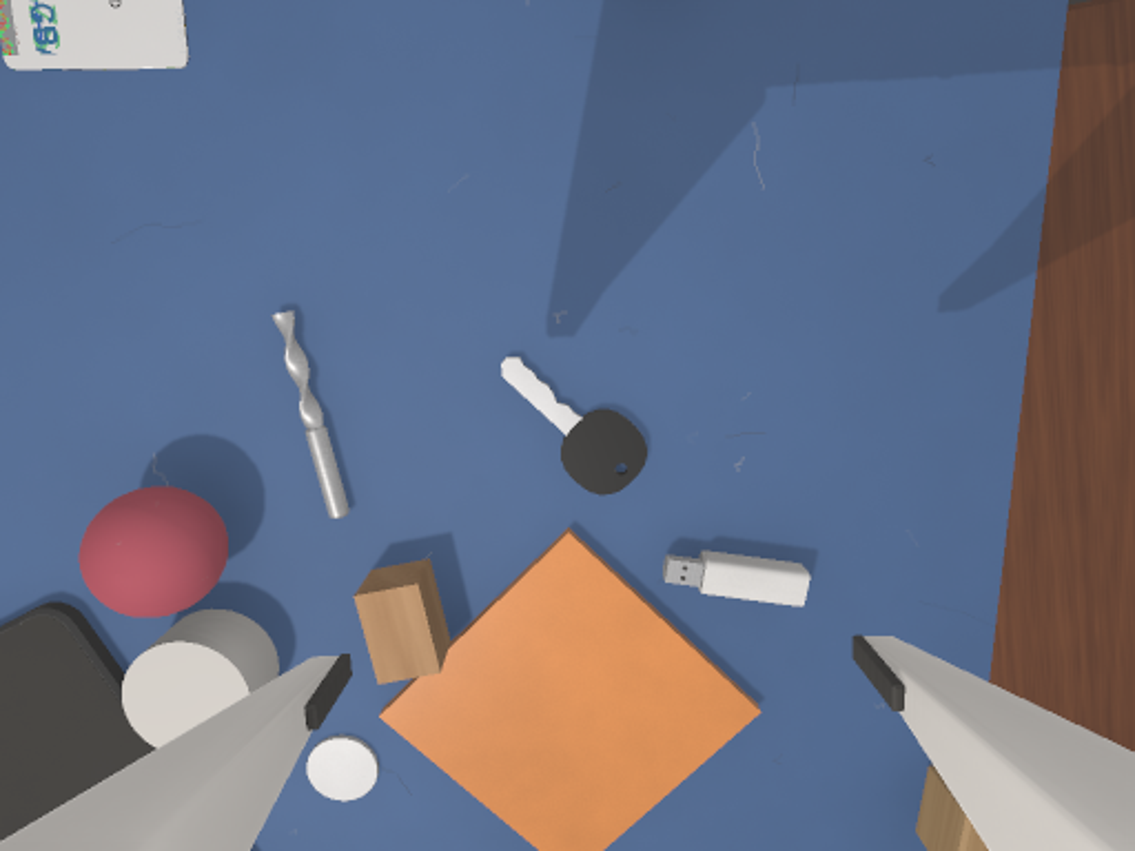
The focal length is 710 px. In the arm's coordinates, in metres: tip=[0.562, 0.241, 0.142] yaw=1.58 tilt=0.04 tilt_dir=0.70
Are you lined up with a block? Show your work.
Block: pixel (402, 621)
Where the gripper would land: (583, 495)
Gap right in the picture ≈ -0.059 m
Gap up in the picture ≈ -0.032 m
Picture right, in the arm's axes = (cos(yaw), sin(yaw)) = (cos(1.58), sin(1.58)) = (-0.009, 1.000)
Picture up, in the arm's axes = (-sin(yaw), cos(yaw)) = (-1.000, -0.009)
Move = gap right × picture right + gap up × picture up = -0.059 × (-0.009, 1.000) + (-0.032) × (-1.000, -0.009) = (0.033, -0.059) m
Target = tip + move = (0.562, 0.241) + (0.033, -0.059) = (0.595, 0.182) m
Length of the move = √(0.033² + (-0.059)²) = 0.068 m
Lined up (within 0.02 m)? 0.068 ≥ 0.02, so no
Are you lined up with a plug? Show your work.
Plug: pixel (741, 577)
Where the gripper would land: (583, 495)
Gap right in the picture ≈ 0.050 m
Gap up in the picture ≈ -0.026 m
Picture right, in the arm's axes = (cos(yaw), sin(yaw)) = (cos(1.58), sin(1.58)) = (-0.009, 1.000)
Picture up, in the arm's axes = (-sin(yaw), cos(yaw)) = (-1.000, -0.009)
Move = gap right × picture right + gap up × picture up = 0.050 × (-0.009, 1.000) + (-0.026) × (-1.000, -0.009) = (0.026, 0.050) m
Target = tip + move = (0.562, 0.241) + (0.026, 0.050) = (0.588, 0.291) m
Length of the move = √(0.026² + 0.050²) = 0.056 m
Lined up (within 0.02 m)? 0.056 ≥ 0.02, so no
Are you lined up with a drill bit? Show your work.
Drill bit: pixel (313, 422)
Where the gripper would land: (583, 495)
Gap right in the picture ≈ -0.086 m
Gap up in the picture ≈ 0.030 m
Picture right, in the arm's axes = (cos(yaw), sin(yaw)) = (cos(1.58), sin(1.58)) = (-0.009, 1.000)
Picture up, in the arm's axes = (-sin(yaw), cos(yaw)) = (-1.000, -0.009)
Move = gap right × picture right + gap up × picture up = -0.086 × (-0.009, 1.000) + 0.030 × (-1.000, -0.009) = (-0.029, -0.086) m
Target = tip + move = (0.562, 0.241) + (-0.029, -0.086) = (0.533, 0.155) m
Length of the move = √((-0.029)² + (-0.086)²) = 0.091 m
Lined up (within 0.02 m)? 0.091 ≥ 0.02, so no
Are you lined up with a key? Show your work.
Key: pixel (584, 435)
Where the gripper would land: (583, 495)
Gap right in the picture ≈ 0.000 m
Gap up in the picture ≈ 0.021 m
Picture right, in the arm's axes = (cos(yaw), sin(yaw)) = (cos(1.58), sin(1.58)) = (-0.009, 1.000)
Picture up, in the arm's axes = (-sin(yaw), cos(yaw)) = (-1.000, -0.009)
Move = gap right × picture right + gap up × picture up = 0.000 × (-0.009, 1.000) + 0.021 × (-1.000, -0.009) = (-0.021, 0.000) m
Target = tip + move = (0.562, 0.241) + (-0.021, 0.000) = (0.541, 0.241) m
Length of the move = √((-0.021)² + 0.000²) = 0.021 m
Lined up (within 0.02 m)? 0.021 ≥ 0.02, so no
